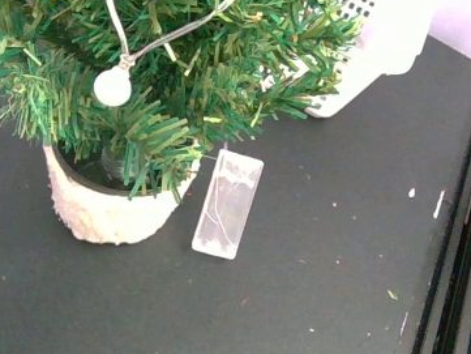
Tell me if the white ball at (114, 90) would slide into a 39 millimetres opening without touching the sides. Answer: Yes
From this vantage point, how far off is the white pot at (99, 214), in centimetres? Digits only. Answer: 32.9
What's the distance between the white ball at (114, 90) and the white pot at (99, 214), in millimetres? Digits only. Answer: 134
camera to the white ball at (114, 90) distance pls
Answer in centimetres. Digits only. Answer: 21.2
